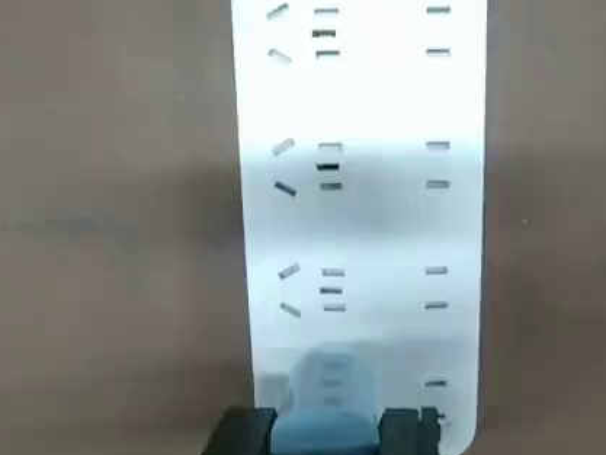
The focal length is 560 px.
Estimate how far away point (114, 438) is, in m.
0.224
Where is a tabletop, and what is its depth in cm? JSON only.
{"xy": [69, 269], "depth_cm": 20.8}
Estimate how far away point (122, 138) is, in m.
0.198
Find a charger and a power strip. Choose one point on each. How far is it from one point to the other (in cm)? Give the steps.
Charger: at (327, 452), depth ≈ 12.8 cm
Power strip: at (365, 224), depth ≈ 18.5 cm
Offset across the image ≈ 5.6 cm
Depth offset = 18.5 - 12.8 = 5.7 cm
Total distance = √(offset across the image² + depth offset²) = √(5.6² + 5.7²) = 8.0 cm
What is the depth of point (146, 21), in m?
0.190
